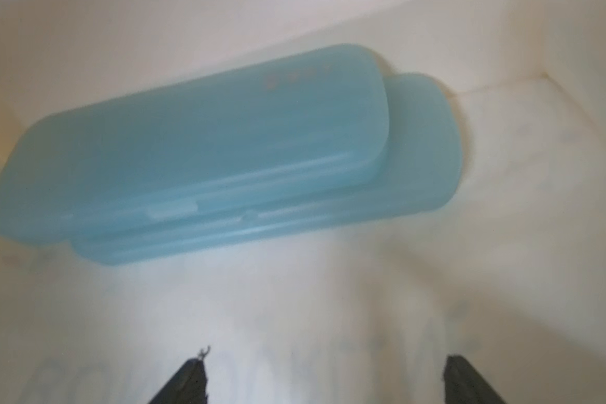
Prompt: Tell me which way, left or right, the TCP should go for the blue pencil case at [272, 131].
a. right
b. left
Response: b

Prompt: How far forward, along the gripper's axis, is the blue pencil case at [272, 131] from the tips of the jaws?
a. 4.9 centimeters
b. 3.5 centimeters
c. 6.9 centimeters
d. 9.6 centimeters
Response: d

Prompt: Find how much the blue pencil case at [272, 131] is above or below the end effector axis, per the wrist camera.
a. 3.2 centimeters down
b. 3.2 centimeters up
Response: b

